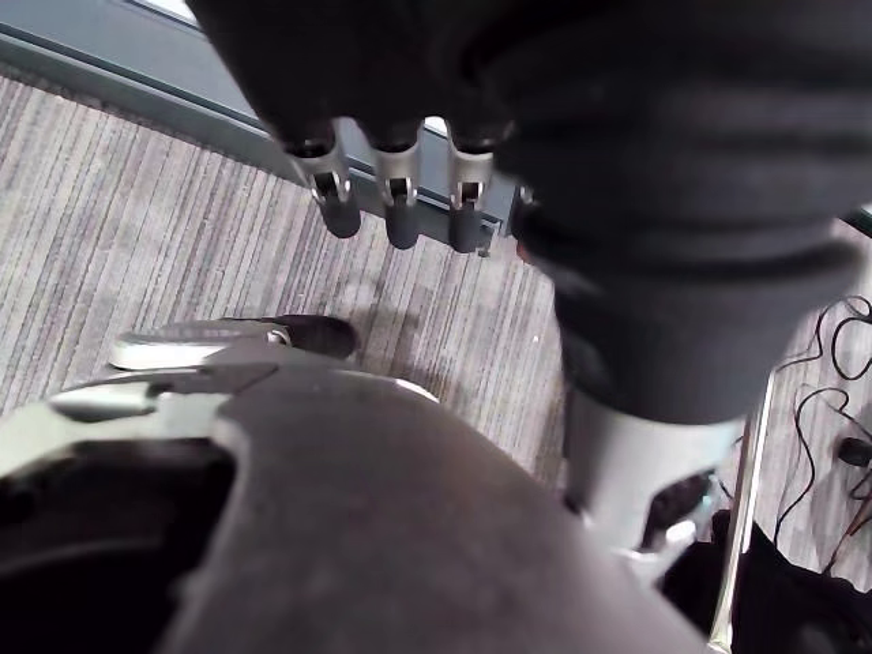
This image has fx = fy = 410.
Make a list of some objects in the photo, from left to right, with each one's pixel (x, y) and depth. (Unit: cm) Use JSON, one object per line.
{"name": "gray metal frame", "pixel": [160, 68], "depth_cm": 39.2}
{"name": "metal pole", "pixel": [748, 474], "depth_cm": 61.2}

